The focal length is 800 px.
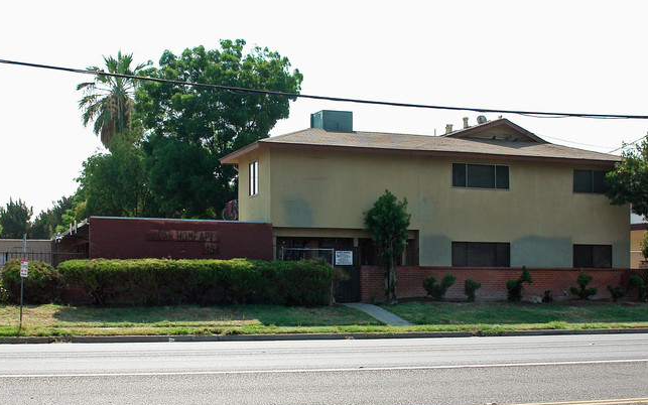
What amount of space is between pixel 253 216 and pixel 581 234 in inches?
510

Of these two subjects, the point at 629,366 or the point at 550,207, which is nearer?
the point at 629,366

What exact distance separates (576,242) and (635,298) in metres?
3.02

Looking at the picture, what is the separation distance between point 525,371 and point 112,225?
1628 centimetres

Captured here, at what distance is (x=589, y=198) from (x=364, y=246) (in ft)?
31.0

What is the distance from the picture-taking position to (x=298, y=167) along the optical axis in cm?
2819

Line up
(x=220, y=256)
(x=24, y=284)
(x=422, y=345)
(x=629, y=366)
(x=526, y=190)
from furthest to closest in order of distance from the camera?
1. (x=526, y=190)
2. (x=220, y=256)
3. (x=24, y=284)
4. (x=422, y=345)
5. (x=629, y=366)

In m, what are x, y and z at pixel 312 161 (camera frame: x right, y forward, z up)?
(-0.41, 28.33, 1.44)

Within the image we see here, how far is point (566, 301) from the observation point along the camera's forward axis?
98.1 ft

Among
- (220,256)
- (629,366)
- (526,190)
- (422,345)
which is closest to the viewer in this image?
(629,366)

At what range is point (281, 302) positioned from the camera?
24745 mm

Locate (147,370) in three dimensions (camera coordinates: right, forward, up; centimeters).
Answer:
(-257, 1147, -244)

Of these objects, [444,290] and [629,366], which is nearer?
[629,366]

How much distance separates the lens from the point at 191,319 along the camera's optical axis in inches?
845

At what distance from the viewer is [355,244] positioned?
2956 cm

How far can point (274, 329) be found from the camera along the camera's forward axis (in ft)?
64.4

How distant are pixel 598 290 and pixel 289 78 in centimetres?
2027

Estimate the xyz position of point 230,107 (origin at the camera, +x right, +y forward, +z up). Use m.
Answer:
(-4.95, 41.93, 5.01)

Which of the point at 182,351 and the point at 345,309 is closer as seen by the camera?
the point at 182,351

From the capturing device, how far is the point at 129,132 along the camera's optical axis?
5165 centimetres

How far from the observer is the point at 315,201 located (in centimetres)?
2833

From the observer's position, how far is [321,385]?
33.7ft

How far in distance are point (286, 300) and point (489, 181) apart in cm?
1033
